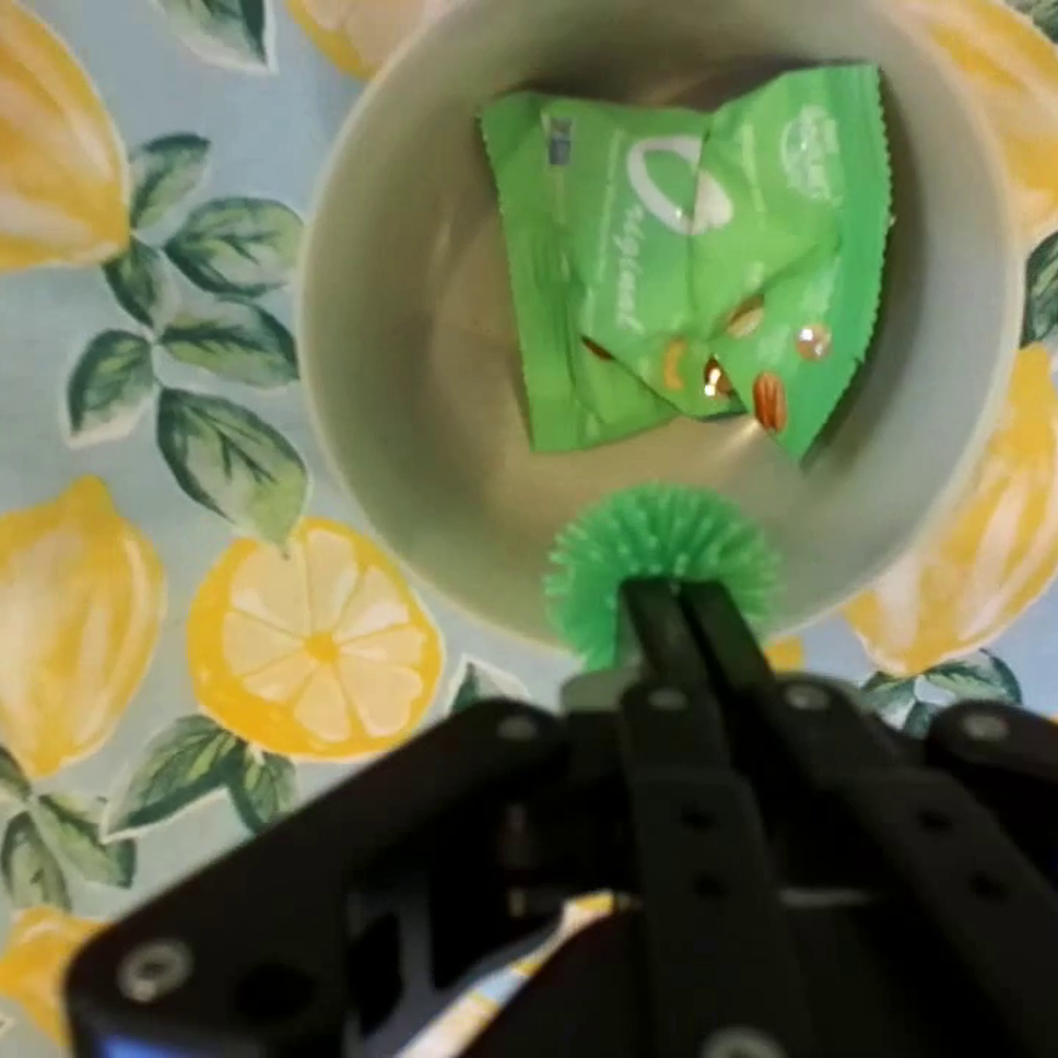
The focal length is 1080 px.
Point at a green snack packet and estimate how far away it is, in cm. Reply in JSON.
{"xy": [703, 250], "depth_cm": 23.6}
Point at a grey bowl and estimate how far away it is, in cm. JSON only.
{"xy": [387, 325], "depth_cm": 25.3}
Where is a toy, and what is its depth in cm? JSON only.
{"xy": [620, 551], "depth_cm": 17.2}
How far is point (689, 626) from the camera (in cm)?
15.2
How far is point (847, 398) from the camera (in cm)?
24.9
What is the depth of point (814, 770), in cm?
11.1
